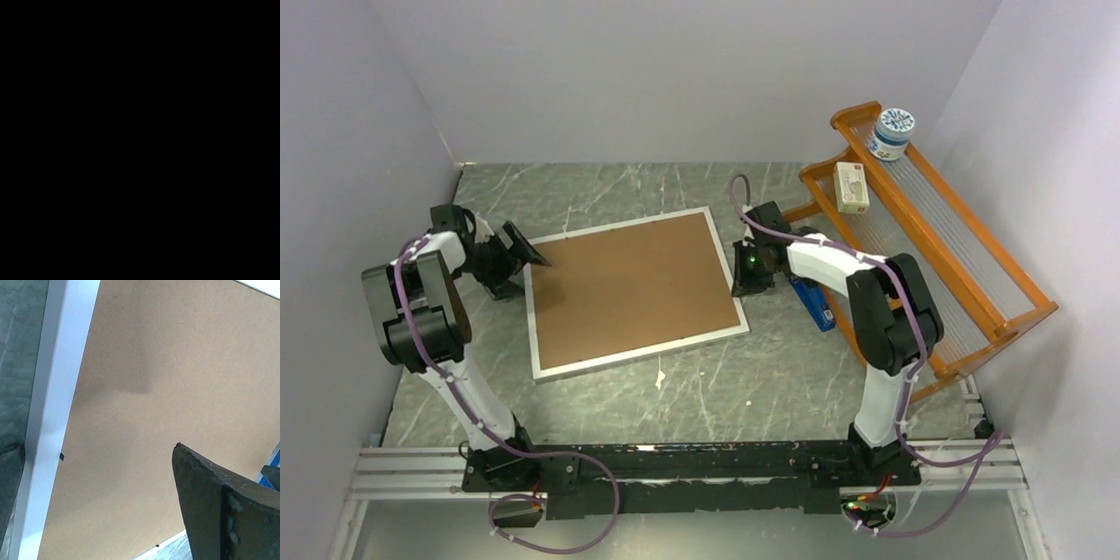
### Determine the axial distance between the fingertips and the board at (192,389). In meters, please. Tell me briefly.
It's 0.069 metres.

### How far is the board at (192,389) displaced sideways from the gripper fingers (meters)? Tell me briefly.
Looks like 0.073 metres to the right.

